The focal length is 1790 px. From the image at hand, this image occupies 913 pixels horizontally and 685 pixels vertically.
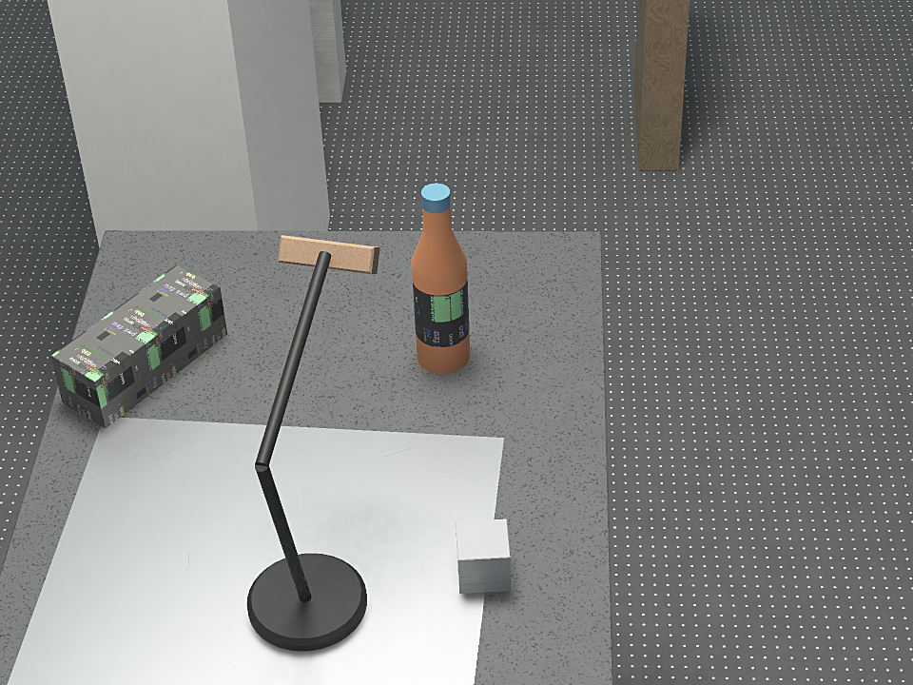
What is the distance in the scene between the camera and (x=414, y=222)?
363.5 cm

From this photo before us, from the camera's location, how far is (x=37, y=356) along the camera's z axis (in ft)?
11.04

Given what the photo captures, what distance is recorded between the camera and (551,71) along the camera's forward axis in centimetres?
403.0

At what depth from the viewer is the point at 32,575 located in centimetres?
179.1

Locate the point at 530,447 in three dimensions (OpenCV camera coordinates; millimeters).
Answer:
(79, 112, 1903)

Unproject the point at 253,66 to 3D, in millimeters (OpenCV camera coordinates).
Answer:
(-308, -420, 2712)

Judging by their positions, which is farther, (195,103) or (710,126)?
(710,126)

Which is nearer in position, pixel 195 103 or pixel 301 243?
pixel 301 243

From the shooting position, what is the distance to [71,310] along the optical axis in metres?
3.46

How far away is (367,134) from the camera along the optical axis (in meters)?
3.87

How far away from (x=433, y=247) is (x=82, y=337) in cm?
40.0

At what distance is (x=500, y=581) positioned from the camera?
1.75 meters

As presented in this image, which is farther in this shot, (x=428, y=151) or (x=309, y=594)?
(x=428, y=151)

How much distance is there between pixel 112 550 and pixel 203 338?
1.004 feet

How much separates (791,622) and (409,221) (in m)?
1.23

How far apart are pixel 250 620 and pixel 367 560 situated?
0.450 ft

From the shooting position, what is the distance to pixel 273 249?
2.17 m
